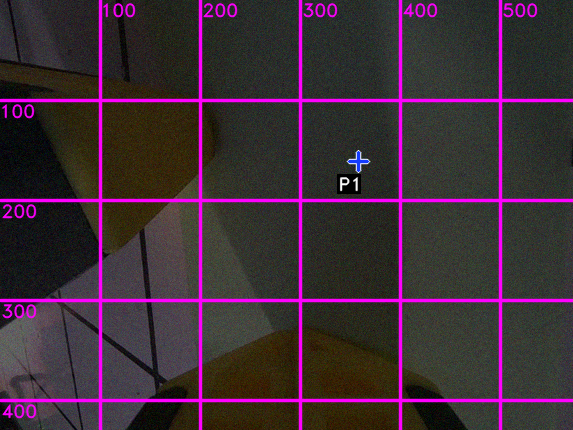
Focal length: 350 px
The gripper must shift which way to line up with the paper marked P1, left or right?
Right.

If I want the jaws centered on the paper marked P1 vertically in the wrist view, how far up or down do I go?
Up: 5 cm.

